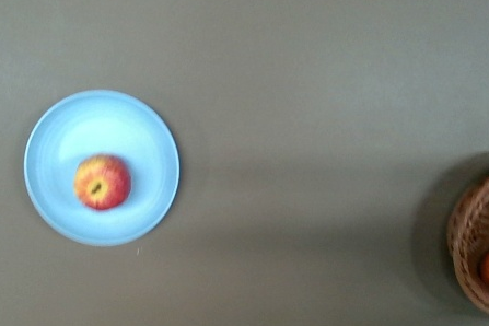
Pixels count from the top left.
With a close-up lens at one fixed working distance, which of the blue plate seen at (96, 121) or the apple would take less scanning to image completely?
Answer:
The apple.
Of the two upright gridlines in a rule-of-thirds overlay, which one, left or right, is closer to the apple?
Answer:
Left.
